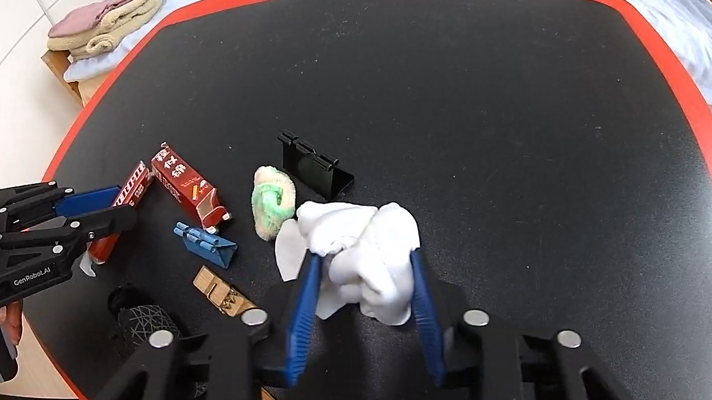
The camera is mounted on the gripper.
### With scissors working down from the picture's top, which of the black binder clip seen at (310, 167) or the blue folded clip seen at (206, 246) do they reach first?
A) the blue folded clip B) the black binder clip
B

### If this image were a map with north pointing down, which of the blue folded clip seen at (206, 246) or the black binder clip seen at (310, 167) would lie further north?
A) the blue folded clip B) the black binder clip
A

### With sorted(objs, key=lambda o: -o.x), would the blue folded clip seen at (206, 246) appear after or before a detection at the image's centre column?
A) after B) before
A

### Using a camera frame where z increases straight out from the lens, is the z value of the crumpled white tissue wad seen at (362, 253) smaller than that of the black binder clip seen at (310, 167)?
A) yes B) no
A

